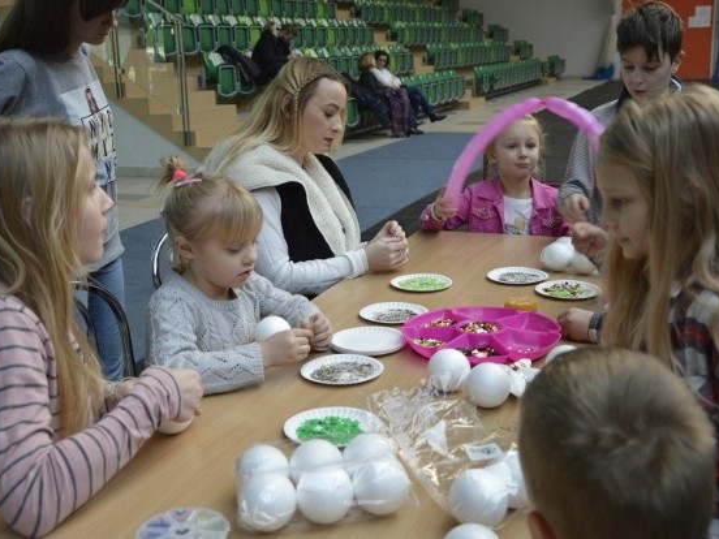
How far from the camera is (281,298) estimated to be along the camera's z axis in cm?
216

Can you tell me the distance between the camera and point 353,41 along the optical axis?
1319 centimetres

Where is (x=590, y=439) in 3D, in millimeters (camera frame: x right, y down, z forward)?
(225, 165, 767)

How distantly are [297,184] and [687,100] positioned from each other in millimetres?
1524

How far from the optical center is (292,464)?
1.23 m

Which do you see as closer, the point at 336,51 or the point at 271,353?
the point at 271,353

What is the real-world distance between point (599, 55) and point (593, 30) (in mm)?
681

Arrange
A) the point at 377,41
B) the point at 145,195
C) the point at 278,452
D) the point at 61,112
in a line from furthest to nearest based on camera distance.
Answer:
the point at 377,41 > the point at 145,195 > the point at 61,112 > the point at 278,452

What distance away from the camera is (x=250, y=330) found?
2.03m

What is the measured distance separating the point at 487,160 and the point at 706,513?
8.61 ft

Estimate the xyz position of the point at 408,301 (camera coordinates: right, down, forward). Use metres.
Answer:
(0.14, 0.09, 2.30)

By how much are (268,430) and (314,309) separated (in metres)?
0.68

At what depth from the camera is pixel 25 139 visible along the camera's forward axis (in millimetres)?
1363

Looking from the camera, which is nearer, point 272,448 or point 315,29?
point 272,448

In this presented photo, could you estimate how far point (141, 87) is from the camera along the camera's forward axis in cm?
790

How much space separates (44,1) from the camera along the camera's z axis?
2.13m

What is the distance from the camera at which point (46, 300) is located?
1.36 metres

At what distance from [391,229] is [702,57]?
20.9 metres

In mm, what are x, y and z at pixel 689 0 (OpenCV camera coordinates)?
(8624, -7026, 20512)

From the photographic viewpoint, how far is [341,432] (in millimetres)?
1421

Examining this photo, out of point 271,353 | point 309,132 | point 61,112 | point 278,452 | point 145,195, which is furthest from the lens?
point 145,195

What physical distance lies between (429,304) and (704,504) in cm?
149
